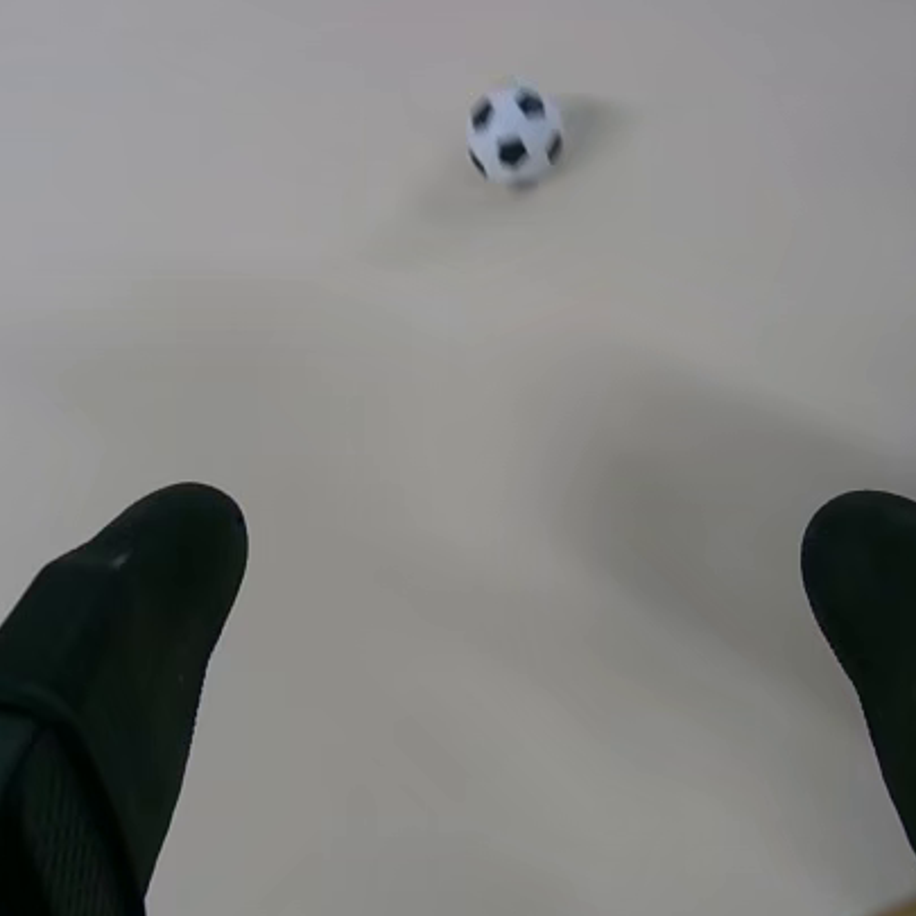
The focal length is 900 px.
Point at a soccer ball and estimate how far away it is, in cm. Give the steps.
Position in the image: (514, 139)
Edges: (469, 134), (562, 134)
Apparent size = 562 - 469 = 93 px
True size: about 2.3 cm
Distance from the camera = focal length * true size / apparent size = 900 * 2.3 / 93 = 22.3 cm
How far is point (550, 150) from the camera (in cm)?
22.0
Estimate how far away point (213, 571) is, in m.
0.097
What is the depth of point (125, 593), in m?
0.074
